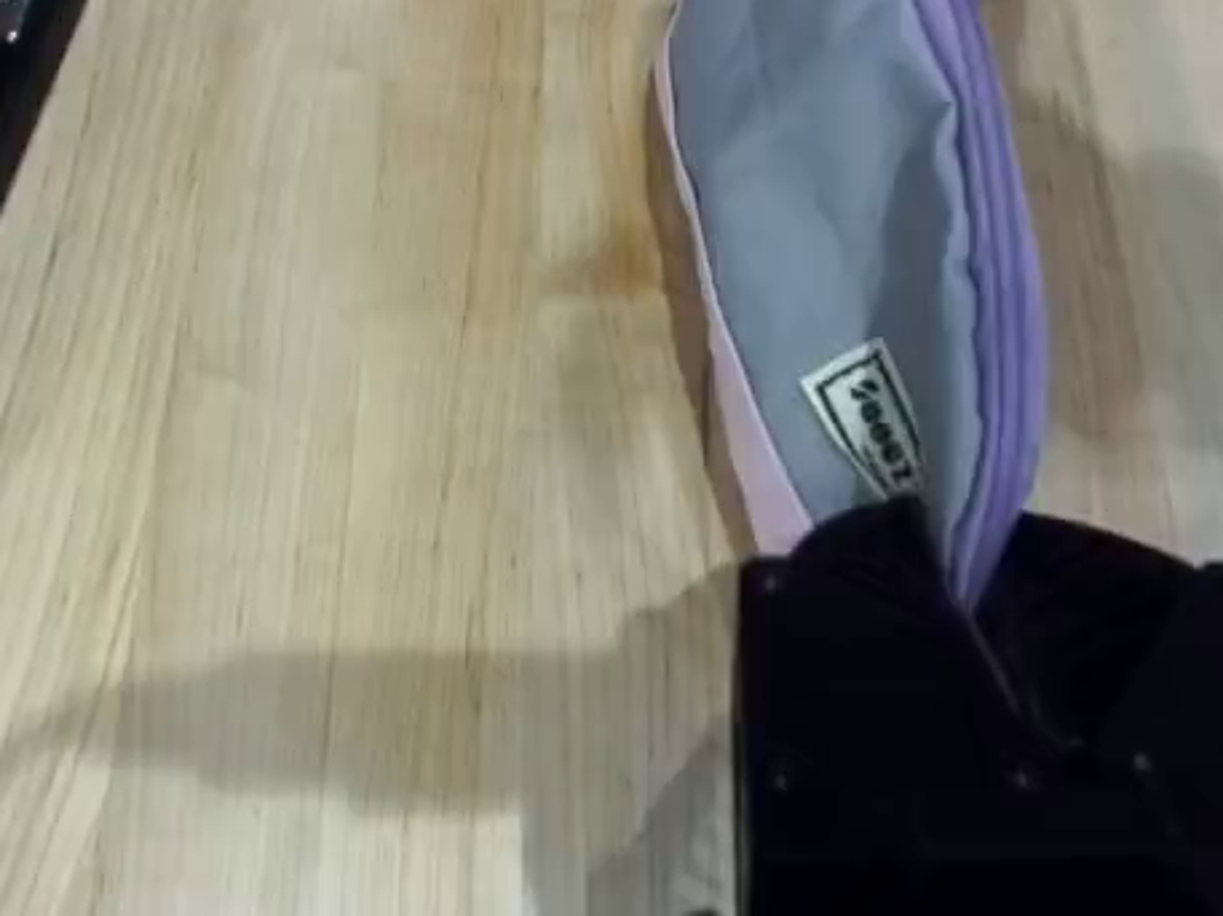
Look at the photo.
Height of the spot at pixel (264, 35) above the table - 0 millimeters
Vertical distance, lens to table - 249 millimeters
